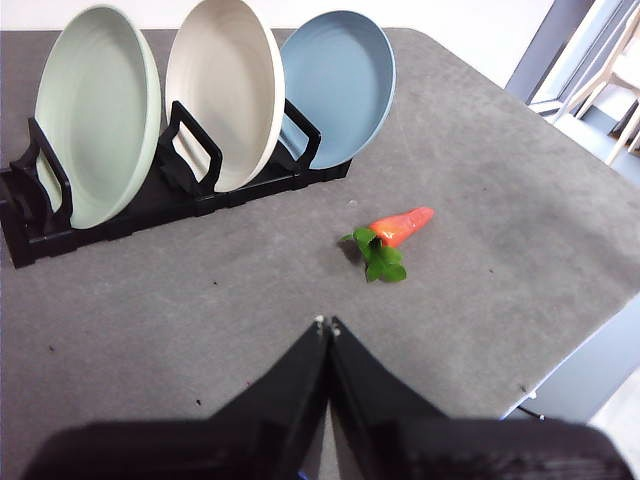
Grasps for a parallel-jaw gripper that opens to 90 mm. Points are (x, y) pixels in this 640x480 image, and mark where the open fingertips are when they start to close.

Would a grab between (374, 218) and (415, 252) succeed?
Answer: Yes

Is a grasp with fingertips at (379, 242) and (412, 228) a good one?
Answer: No

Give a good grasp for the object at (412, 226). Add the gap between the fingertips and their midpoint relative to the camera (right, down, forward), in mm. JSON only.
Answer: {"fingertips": [[366, 220], [408, 263]], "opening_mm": 79, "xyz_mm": [73, 1, 561]}

